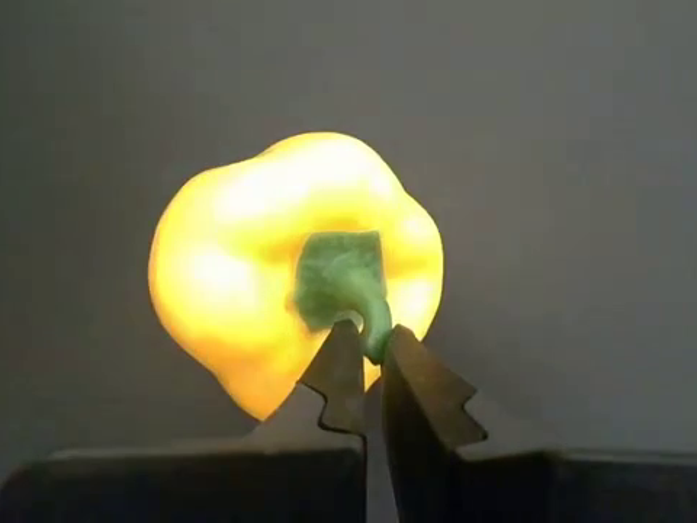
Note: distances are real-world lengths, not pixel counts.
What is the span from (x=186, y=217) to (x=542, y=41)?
18.8 cm

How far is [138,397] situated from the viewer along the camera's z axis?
0.22 meters

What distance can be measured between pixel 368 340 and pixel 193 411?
0.489 ft

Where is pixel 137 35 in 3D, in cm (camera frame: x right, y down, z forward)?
(-11.0, -11.7, 24.0)

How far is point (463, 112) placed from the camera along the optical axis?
8.56 inches

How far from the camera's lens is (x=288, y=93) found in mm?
228

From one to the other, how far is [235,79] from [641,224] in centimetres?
19.8

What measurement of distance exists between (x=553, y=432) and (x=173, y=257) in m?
0.17

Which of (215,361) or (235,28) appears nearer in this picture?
(215,361)

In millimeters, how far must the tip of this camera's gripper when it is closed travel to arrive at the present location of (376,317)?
8

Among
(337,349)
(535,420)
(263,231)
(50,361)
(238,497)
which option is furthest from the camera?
(50,361)

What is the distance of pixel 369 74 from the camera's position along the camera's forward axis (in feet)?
0.74

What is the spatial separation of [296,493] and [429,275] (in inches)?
3.87

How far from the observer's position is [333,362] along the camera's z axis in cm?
8.4

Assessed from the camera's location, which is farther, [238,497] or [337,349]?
[337,349]

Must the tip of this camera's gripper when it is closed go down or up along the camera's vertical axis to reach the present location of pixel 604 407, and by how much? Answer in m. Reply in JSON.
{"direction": "down", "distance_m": 0.042}

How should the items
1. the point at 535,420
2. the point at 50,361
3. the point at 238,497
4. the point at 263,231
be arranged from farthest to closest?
the point at 50,361 → the point at 535,420 → the point at 263,231 → the point at 238,497

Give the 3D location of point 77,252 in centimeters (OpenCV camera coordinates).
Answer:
(-13.6, -0.5, 23.1)

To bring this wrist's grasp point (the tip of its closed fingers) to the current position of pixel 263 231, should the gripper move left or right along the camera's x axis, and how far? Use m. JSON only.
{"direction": "left", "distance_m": 0.028}

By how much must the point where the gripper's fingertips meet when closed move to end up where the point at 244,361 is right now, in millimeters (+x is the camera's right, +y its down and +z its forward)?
(-33, 5, 3)

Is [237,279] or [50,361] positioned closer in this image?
[237,279]

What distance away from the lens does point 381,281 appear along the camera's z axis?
0.11 m

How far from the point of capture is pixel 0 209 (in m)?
0.24

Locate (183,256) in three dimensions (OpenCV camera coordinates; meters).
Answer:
(-0.039, -0.001, 0.109)

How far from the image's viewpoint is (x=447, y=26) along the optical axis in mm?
223

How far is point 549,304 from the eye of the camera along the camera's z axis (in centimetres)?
20.4
